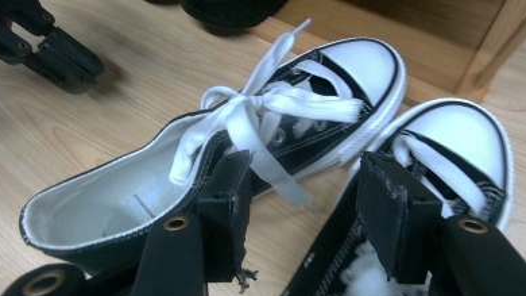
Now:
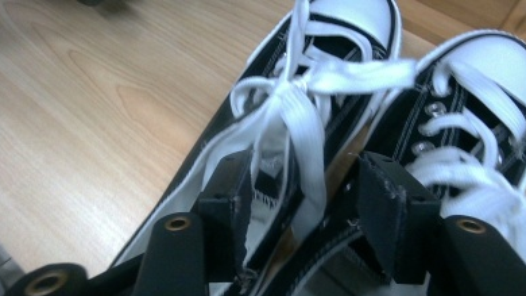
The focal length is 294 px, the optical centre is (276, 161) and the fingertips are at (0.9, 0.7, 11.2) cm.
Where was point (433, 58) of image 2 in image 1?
[399, 125]
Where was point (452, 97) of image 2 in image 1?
[412, 168]
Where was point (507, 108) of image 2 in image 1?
[463, 183]
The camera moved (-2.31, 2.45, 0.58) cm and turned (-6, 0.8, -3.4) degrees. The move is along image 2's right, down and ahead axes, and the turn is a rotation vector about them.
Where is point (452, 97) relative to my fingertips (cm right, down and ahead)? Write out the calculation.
Same point in image 1: (412, 168)
Lens distortion: small
With the camera's turn undone = (412, 168) rotated by (6, -0.8, 3.4) degrees = (408, 145)
Disparity in y = 145 - 97 = 48 px
Pixels from centre = 145 - 161 = -16 px
Depth = (focal length * move down - pixels from centre * move ahead) / disparity = (294 * 2.45 - (-16) * 0.58) / 48 = (720.3 - (-9.28)) / 48 = 729.58 / 48 = 15.2 cm
Right of the camera = (x - centre x) * depth / focal length = (452 - 276) * 15.2 / 294 = 9.1 cm
Down from the camera = (y - centre y) * depth / focal length = (97 - 161) * 15.2 / 294 = -3.3 cm
From the fingertips = (right, down, depth) - fingertips = (9.1, -3.3, 15.2) - (0.9, 0.7, 11.2) = (8.2, -4.0, 4.0) cm
Would the fingertips close on that exact spot? no
